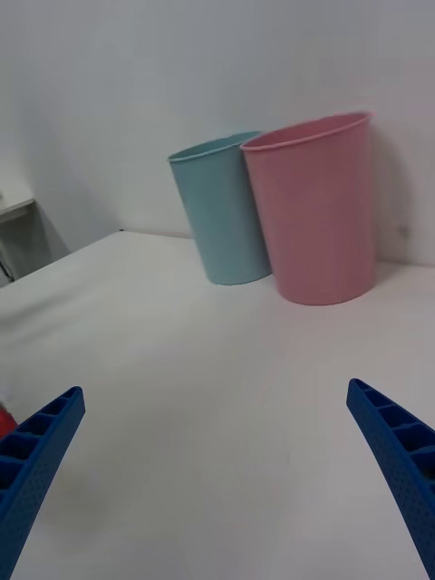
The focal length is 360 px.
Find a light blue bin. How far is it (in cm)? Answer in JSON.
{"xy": [221, 209], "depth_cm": 54.9}
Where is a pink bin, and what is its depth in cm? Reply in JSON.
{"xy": [315, 209], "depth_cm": 42.9}
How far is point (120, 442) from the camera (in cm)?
37.3
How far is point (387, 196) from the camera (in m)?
0.505
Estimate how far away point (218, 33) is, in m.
0.565
